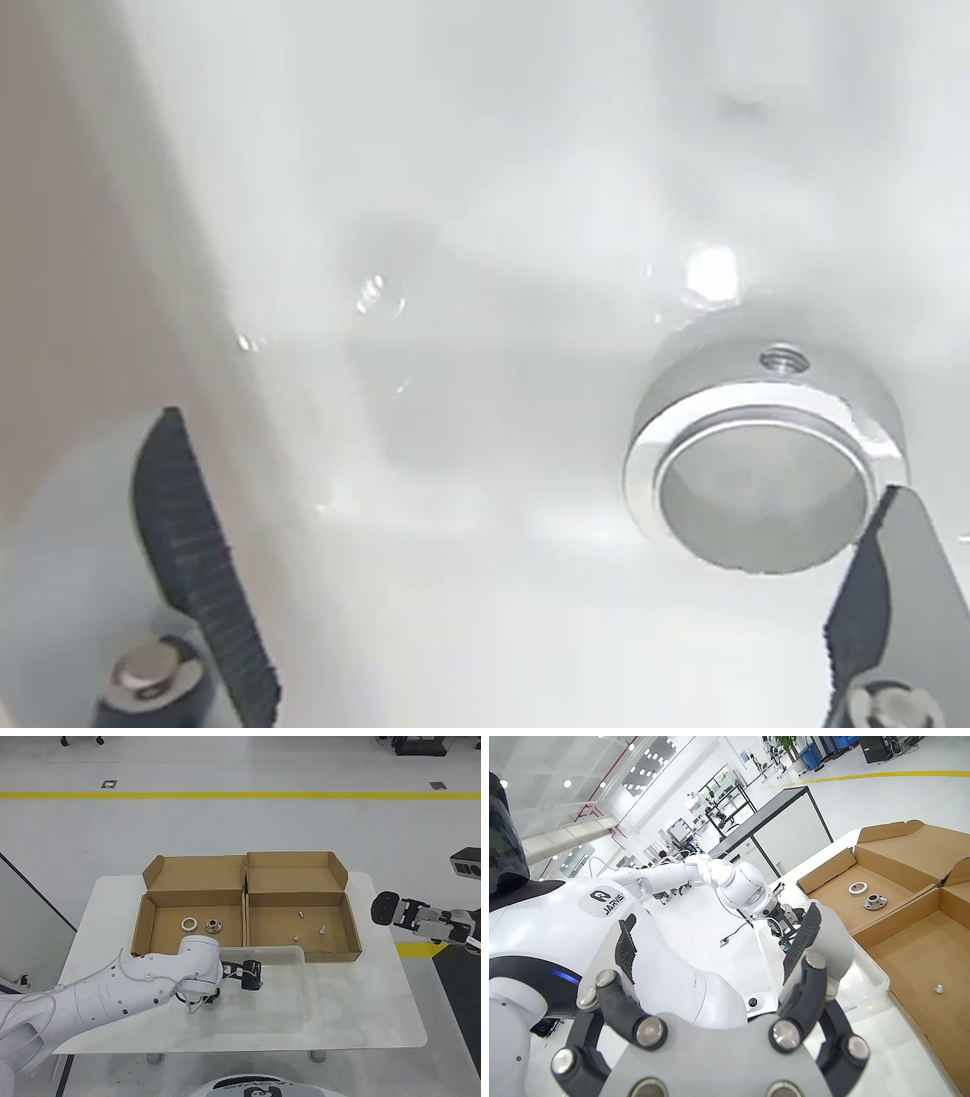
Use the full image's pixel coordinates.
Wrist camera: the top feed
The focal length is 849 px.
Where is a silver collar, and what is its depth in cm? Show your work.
Position in the image: (767, 452)
Opposite edges: (705, 563), (825, 337)
Apparent size = √((825 − 705)² + (563 − 337)²) = 256 px
Physical size ≈ 4.7 cm
Distance = focal length × physical size / apparent size = 849 × 4.7 / 256 = 15.6 cm
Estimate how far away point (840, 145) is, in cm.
12.1
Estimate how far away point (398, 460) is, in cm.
18.2
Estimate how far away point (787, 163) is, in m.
0.12
